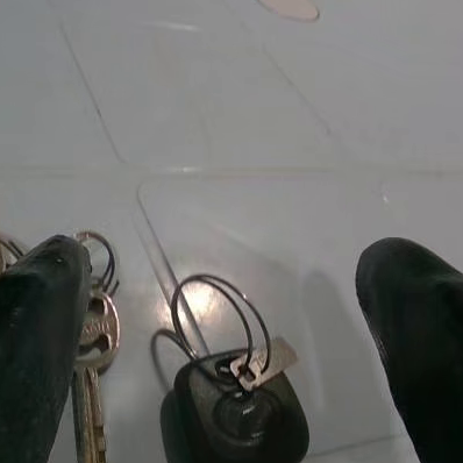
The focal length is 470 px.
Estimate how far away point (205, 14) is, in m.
0.272
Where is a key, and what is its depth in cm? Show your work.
Pixel: (246, 435)
Opposite edges: (192, 453), (305, 418)
Apparent size = sqrt((305 - 192)^2 + (453 - 418)^2) = 118 px
Physical size ≈ 3.0 cm
Depth = focal length * physical size / apparent size = 470 * 3.0 / 118 = 11.9 cm
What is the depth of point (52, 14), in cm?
22.8
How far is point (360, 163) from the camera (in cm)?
21.7
